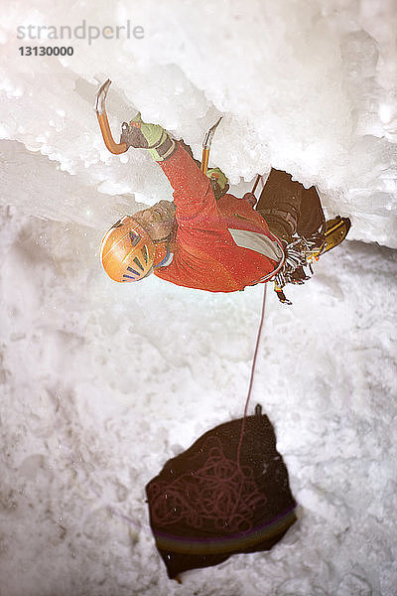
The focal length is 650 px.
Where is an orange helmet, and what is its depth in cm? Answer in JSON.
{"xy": [127, 251], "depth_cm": 246.7}
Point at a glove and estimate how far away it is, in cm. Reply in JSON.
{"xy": [148, 138], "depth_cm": 233.3}
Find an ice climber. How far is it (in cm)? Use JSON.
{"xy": [212, 225], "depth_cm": 263.0}
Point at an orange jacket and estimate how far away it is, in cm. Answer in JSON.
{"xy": [215, 234], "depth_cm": 266.5}
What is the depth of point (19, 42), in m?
2.381
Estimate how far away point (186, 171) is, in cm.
242.8
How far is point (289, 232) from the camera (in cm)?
324.1
